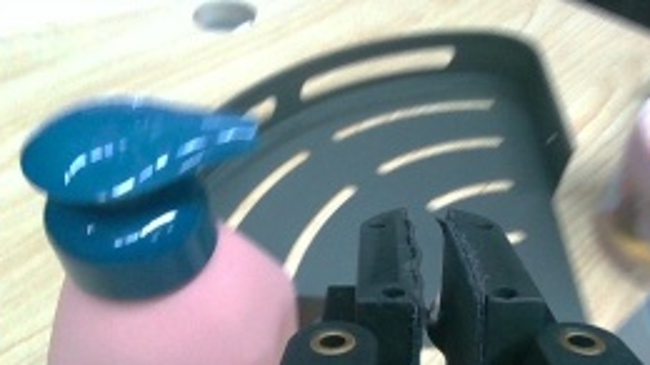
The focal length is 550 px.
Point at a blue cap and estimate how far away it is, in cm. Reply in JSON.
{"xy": [118, 153], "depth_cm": 11.2}
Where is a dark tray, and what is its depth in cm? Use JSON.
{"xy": [423, 93], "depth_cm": 38.1}
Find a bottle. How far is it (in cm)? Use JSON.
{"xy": [173, 326], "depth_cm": 14.0}
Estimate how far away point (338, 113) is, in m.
0.359
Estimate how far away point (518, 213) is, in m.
0.313
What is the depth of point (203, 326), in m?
0.143
